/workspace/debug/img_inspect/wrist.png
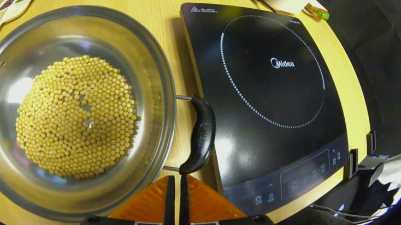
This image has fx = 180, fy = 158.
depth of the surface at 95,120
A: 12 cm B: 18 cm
B
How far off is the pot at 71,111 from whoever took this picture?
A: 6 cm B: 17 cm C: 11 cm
B
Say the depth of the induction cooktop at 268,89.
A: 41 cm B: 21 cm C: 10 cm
B
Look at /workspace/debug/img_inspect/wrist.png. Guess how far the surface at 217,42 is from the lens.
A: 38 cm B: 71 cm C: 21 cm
C
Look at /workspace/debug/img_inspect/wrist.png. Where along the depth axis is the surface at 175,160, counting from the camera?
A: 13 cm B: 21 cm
B
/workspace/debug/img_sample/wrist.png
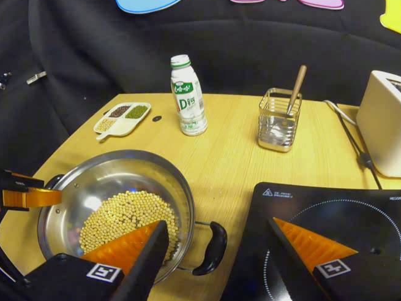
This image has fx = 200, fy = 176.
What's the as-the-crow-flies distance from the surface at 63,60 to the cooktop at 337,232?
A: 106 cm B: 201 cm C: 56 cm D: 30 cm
A
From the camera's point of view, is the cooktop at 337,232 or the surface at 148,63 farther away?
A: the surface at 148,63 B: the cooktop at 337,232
A
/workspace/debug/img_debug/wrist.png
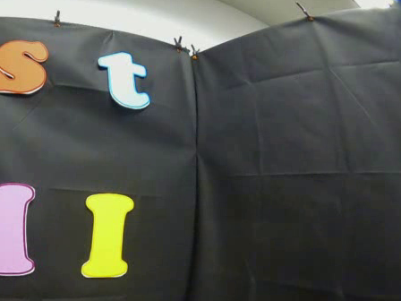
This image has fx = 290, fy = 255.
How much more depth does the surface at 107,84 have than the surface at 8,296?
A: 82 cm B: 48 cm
B
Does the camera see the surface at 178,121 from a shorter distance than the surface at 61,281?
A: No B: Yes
A
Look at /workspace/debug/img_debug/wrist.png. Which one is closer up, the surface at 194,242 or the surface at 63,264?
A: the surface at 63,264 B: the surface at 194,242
A
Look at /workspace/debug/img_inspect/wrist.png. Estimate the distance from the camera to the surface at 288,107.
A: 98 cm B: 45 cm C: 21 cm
C
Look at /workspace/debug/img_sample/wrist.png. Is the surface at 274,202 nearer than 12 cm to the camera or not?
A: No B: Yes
A
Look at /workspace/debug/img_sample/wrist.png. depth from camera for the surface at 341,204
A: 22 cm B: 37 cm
A
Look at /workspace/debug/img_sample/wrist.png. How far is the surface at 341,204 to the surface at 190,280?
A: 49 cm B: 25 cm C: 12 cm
B
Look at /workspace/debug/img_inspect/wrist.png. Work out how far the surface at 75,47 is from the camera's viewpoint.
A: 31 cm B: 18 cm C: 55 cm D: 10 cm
B
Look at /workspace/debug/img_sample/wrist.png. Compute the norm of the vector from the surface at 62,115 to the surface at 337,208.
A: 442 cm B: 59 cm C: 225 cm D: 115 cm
D
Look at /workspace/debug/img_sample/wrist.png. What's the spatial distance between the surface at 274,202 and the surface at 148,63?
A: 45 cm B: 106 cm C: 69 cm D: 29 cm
C
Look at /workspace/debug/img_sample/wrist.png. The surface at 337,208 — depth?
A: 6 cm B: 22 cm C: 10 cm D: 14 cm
B
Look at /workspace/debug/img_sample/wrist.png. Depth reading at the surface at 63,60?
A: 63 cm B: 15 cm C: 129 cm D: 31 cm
A
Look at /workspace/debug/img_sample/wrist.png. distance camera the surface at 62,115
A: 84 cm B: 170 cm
A
